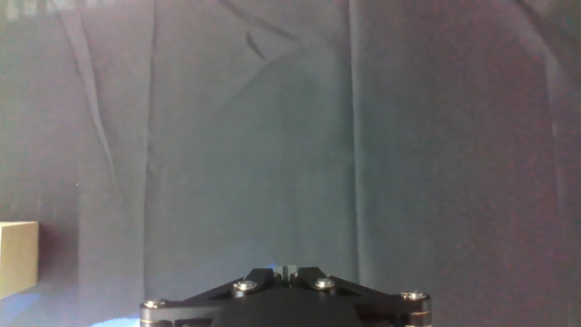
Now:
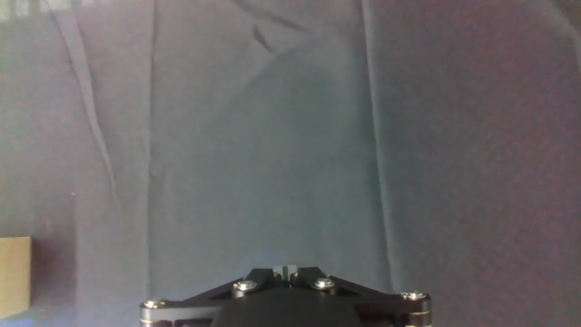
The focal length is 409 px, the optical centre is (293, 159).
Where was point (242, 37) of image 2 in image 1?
[236, 43]
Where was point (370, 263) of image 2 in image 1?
[345, 256]
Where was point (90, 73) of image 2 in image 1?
[93, 72]
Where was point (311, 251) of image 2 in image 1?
[292, 243]
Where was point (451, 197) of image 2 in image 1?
[421, 199]
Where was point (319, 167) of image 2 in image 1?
[302, 168]
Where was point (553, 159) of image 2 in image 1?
[516, 168]
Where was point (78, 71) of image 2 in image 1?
[82, 70]
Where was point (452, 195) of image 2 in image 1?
[422, 198]
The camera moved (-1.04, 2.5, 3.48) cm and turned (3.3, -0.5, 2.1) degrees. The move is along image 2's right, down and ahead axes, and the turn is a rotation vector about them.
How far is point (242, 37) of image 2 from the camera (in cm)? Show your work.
In image 1: (236, 43)
Lens distortion: small
Without the rotation = (236, 43) rotated by (-3.3, 0.5, -2.1) degrees = (237, 70)
Disparity in y = 70 - 37 = 33 px
Pixels from centre = 70 - 159 = -89 px
Depth = (focal length × move down - pixels from centre × move ahead) / disparity = (409 × 2.5 - (-89) × 3.48) / 33 = (1022.5 - (-309.72)) / 33 = 1332.22 / 33 = 40.4 cm
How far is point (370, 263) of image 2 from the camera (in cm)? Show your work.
In image 1: (345, 256)
Lens distortion: small
Without the rotation = (345, 256) rotated by (-3.3, 0.5, -2.1) degrees = (353, 279)
Disparity in x = 353 - 370 = -17 px
Pixels from centre = 353 - 293 = 60 px
Depth = (focal length × move right - pixels from centre × move ahead) / disparity = (409 × (-1.04) - 60 × 3.48) / (-17) = (-425.36 - 208.8) / (-17) = -634.16 / (-17) = 37.3 cm
